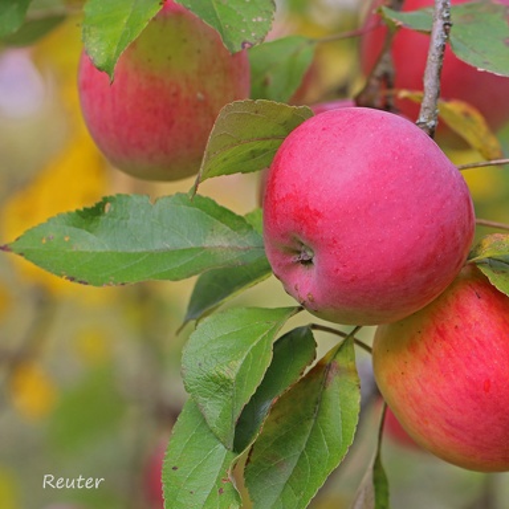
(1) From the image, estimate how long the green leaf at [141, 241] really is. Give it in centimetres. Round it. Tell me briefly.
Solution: Roughly 9 centimetres at its longest.
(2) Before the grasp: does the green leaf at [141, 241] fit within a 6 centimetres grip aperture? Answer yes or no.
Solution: yes
